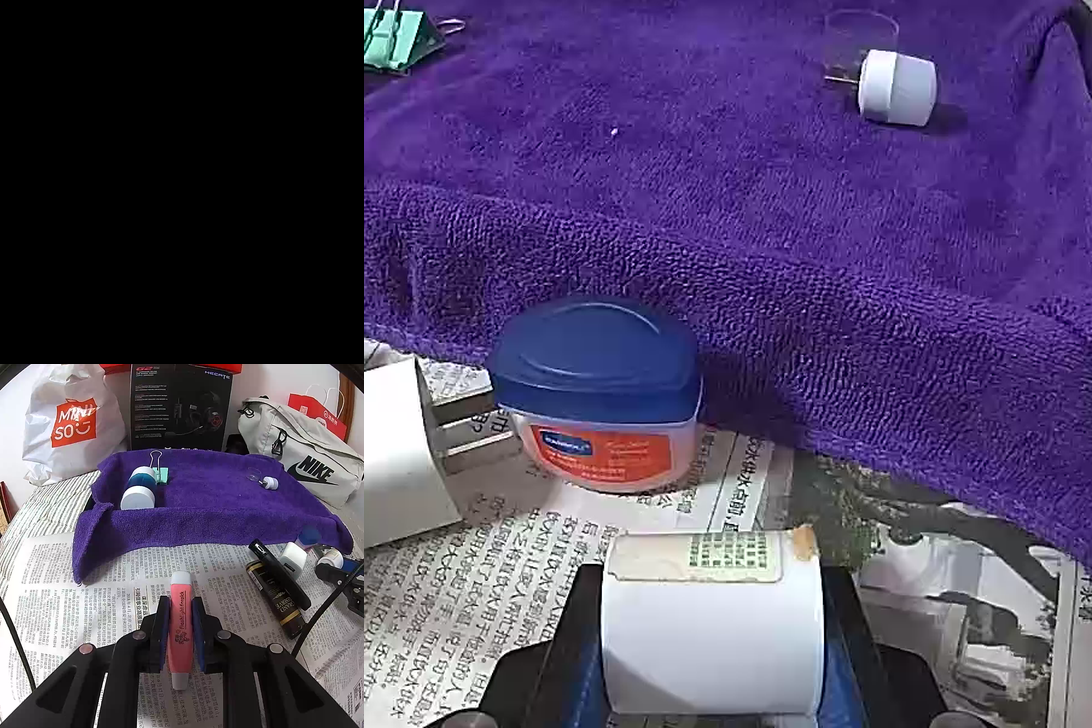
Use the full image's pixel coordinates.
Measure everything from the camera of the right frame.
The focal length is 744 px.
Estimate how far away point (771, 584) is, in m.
0.101
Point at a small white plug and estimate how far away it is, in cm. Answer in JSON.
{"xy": [898, 85], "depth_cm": 20.8}
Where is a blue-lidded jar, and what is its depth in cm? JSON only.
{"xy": [602, 390], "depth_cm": 11.5}
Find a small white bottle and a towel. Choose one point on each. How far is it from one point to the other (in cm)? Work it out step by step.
Small white bottle: pixel (713, 643), depth ≈ 9.9 cm
Towel: pixel (698, 160), depth ≈ 20.6 cm
Difference across the image ≈ 10.3 cm
Depth difference = 20.6 - 9.9 = 10.7 cm
Total distance = sqrt(difference across the image^2 + depth difference^2) = sqrt(10.3^2 + 10.7^2) = 14.9 cm
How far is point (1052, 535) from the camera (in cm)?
12.8
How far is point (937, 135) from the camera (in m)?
0.219
